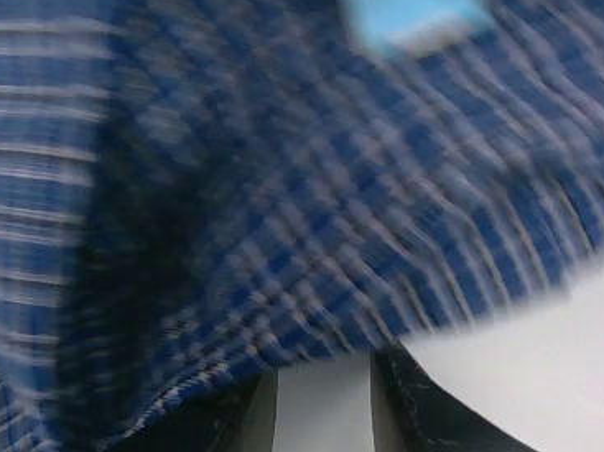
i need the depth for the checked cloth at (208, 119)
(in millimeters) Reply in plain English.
About 132 millimeters.
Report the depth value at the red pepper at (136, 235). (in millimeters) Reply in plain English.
This image doesn't seem to have a red pepper in it.
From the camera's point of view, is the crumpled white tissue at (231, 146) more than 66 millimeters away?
This image doesn't seem to have a crumpled white tissue in it.
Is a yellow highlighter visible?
no
